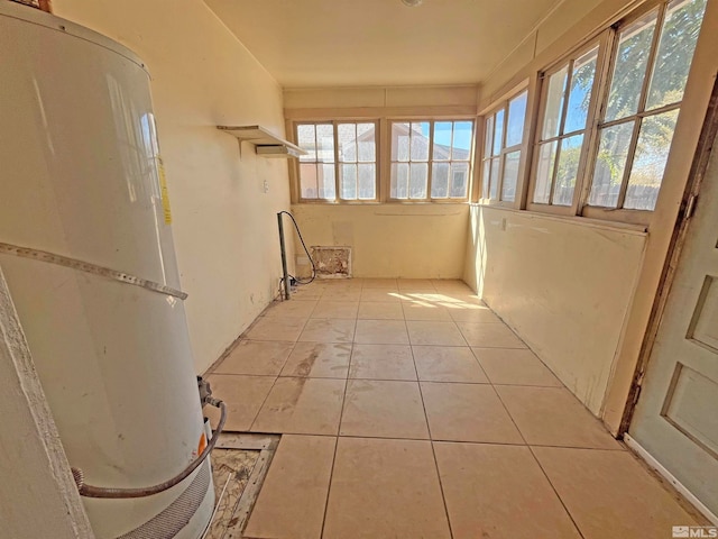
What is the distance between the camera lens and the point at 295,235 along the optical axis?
4121 millimetres

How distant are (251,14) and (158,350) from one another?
242 centimetres

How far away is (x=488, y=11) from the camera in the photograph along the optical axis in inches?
82.9

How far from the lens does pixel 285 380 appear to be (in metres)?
1.95

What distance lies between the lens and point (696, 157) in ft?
3.76

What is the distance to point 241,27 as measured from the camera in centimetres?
228

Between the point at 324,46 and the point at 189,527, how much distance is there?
3278 mm

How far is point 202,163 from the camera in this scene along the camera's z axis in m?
1.97

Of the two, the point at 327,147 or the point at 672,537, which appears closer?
the point at 672,537

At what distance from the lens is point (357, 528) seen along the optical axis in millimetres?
1090

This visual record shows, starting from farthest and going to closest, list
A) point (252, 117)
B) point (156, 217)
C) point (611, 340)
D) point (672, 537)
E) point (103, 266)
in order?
point (252, 117) → point (611, 340) → point (672, 537) → point (156, 217) → point (103, 266)

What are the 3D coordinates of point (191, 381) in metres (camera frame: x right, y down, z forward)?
(-0.58, 0.39, 1.02)

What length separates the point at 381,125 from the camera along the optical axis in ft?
12.4

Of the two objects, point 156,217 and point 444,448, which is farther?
point 444,448

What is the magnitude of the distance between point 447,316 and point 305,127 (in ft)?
9.86

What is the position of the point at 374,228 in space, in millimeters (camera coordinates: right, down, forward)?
(211, -570, 4094)

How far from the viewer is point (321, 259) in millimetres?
4254

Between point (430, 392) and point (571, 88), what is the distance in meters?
2.26

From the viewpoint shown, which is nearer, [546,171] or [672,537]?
[672,537]

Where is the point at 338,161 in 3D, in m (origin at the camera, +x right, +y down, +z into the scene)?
(-0.28, -1.47, 3.99)

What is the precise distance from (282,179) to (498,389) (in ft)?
10.6

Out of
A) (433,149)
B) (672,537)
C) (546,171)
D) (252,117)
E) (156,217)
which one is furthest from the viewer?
(433,149)

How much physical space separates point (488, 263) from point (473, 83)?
2.20 meters
